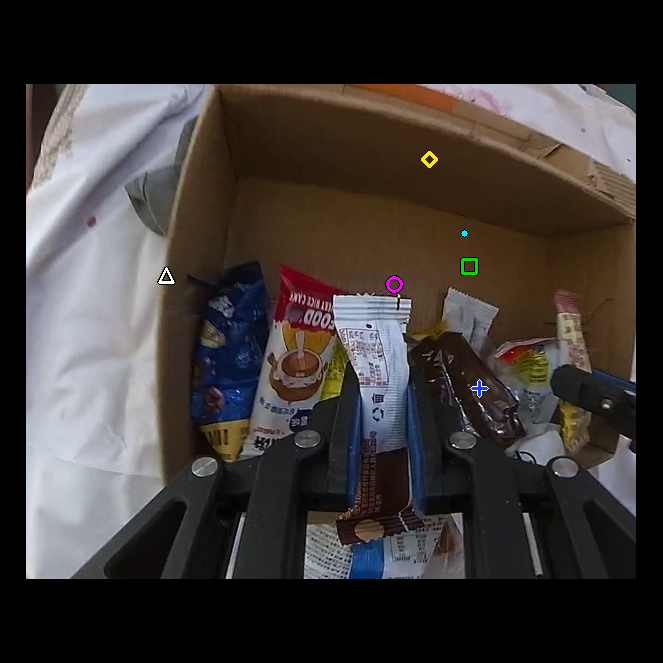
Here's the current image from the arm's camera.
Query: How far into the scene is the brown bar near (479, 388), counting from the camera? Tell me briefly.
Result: 7.1 inches or so.
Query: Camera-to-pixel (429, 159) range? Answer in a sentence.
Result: It's roughly 6.3 inches from the lens.
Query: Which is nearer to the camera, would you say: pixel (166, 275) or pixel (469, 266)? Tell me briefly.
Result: Pixel (166, 275).
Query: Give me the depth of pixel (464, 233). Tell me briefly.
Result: Somewhere near 9.5 inches.
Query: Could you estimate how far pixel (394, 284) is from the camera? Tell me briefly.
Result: Estimated at 9.2 inches.
